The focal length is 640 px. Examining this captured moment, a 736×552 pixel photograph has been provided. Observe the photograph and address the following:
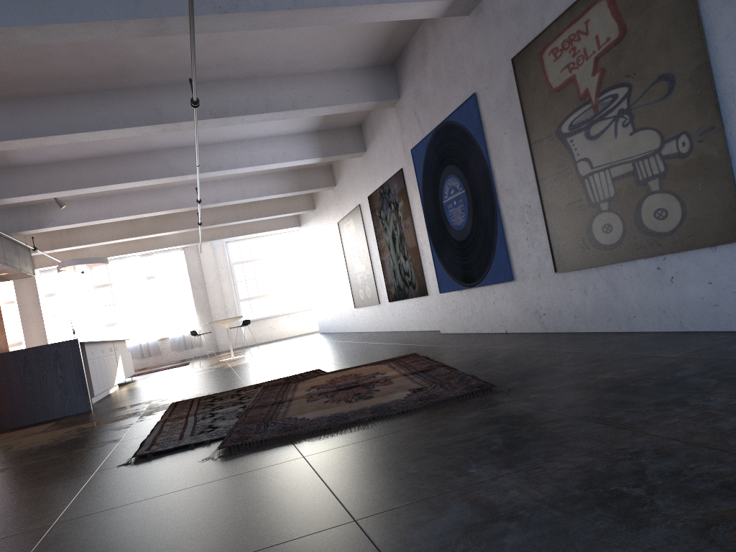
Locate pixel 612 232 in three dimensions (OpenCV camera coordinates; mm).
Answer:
(1774, -470, 5206)

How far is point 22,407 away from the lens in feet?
26.5

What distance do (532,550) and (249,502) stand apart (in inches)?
51.2

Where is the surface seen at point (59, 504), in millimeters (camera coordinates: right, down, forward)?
(-1638, 1050, 3107)

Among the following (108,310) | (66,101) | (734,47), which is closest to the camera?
(734,47)

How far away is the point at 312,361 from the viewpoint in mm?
9101

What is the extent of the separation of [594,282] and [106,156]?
8.69 meters

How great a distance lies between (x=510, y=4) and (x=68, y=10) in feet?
12.8

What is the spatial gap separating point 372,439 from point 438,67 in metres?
5.83

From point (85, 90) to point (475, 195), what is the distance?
16.5ft

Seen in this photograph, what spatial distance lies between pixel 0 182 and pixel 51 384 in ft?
13.4

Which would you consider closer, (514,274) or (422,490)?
(422,490)

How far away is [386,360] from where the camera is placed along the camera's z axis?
678 centimetres

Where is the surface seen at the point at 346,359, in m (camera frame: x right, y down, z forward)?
(-0.62, 0.89, 8.15)

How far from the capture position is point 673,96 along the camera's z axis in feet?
14.1

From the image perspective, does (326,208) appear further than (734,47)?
Yes

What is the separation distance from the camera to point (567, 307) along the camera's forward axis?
19.9 ft

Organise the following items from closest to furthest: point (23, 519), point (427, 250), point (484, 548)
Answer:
point (484, 548)
point (23, 519)
point (427, 250)

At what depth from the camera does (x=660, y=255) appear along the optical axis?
4.74m

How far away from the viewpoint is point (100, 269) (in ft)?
69.6

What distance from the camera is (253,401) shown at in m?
5.51

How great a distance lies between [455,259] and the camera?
8.39 metres

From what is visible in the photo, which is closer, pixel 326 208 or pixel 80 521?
pixel 80 521
